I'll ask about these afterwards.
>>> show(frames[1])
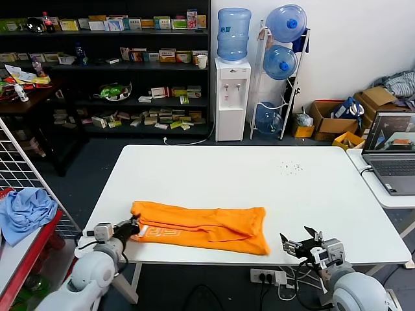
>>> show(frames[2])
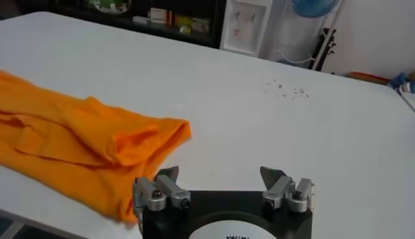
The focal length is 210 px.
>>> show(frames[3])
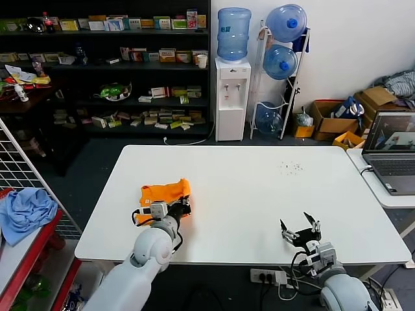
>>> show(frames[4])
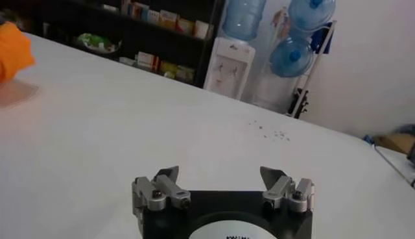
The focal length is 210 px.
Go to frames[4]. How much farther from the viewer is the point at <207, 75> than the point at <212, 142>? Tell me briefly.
118.5 cm more distance.

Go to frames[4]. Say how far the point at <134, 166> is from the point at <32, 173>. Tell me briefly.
Best guess: 11.4 cm.

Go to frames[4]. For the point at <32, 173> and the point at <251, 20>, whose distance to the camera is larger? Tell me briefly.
The point at <251, 20>, I'd say.

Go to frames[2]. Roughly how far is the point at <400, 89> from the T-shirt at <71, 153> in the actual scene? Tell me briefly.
Approximately 206.3 cm.

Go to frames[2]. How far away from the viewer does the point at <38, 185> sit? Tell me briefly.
Looks like 26.9 cm.

